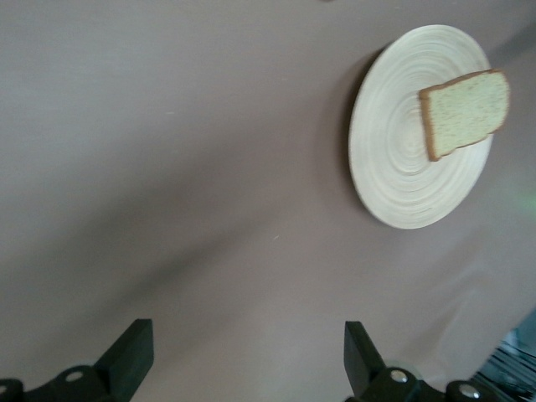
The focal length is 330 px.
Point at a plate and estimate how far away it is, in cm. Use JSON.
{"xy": [408, 190], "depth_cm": 52.2}
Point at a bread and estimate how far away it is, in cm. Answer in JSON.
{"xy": [466, 108], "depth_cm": 50.5}
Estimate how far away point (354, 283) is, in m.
0.55
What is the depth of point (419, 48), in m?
0.46
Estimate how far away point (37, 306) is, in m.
0.35
